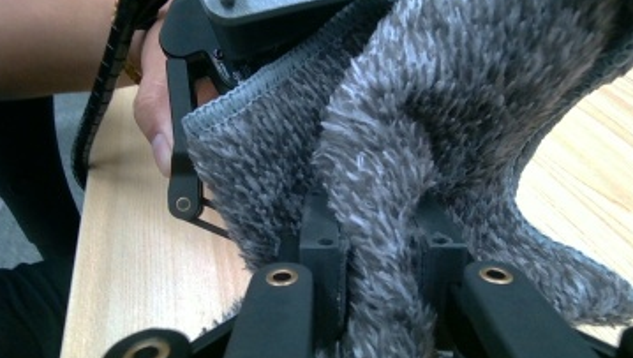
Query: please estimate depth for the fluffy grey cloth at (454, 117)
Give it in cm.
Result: 8.5 cm.
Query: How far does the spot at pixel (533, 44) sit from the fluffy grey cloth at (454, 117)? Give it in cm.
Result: 2.1 cm.
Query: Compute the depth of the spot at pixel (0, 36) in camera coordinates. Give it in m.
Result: 0.229 m.
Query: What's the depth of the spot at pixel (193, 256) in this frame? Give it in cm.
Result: 23.8 cm.
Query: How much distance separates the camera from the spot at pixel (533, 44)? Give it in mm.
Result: 77 mm.
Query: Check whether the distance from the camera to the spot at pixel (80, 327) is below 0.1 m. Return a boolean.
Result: False
